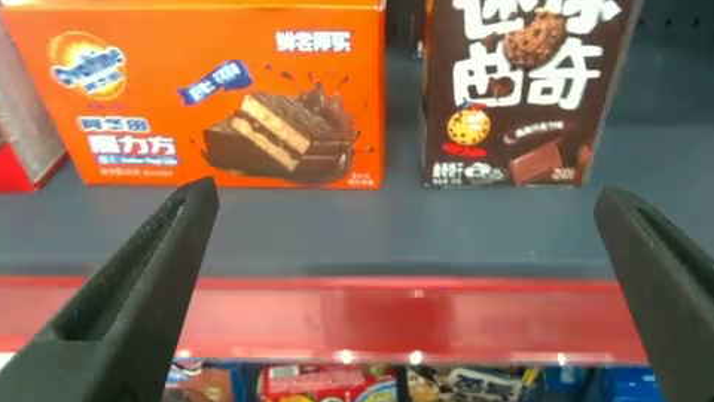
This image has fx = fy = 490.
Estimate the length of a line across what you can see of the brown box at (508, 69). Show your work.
Physical size ≈ 9.2 cm
Endpoints: (424, 69), (618, 69)
Size in the image = 618 - 424 = 194 px
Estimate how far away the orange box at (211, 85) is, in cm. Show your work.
Physical size ≈ 17.7 cm
Endpoints: (36, 85), (381, 85)
Size in the image = 381 - 36 = 345 px
Depth = focal length · physical size / size in the image = 490 · 17.7 / 345 = 25.1 cm
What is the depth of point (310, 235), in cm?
24.4
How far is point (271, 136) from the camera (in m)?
0.25
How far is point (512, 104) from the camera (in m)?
0.24
